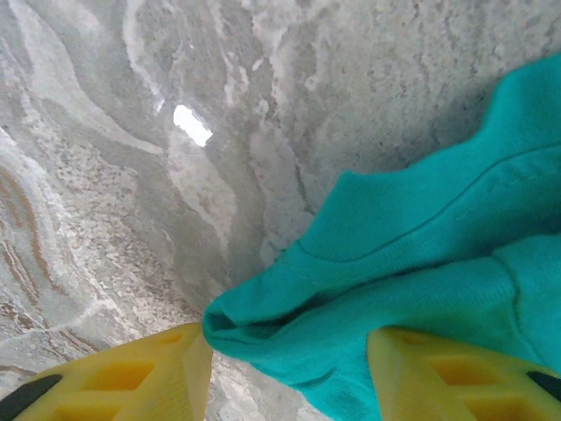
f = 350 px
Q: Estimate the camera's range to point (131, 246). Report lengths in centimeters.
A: 8.9cm.
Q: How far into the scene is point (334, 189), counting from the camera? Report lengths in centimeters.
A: 7.0cm.
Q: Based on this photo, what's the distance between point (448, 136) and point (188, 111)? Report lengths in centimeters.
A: 5.1cm.
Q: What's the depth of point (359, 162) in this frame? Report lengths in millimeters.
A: 69mm.
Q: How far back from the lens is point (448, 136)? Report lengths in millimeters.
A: 64mm.
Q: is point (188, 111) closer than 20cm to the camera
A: Yes.
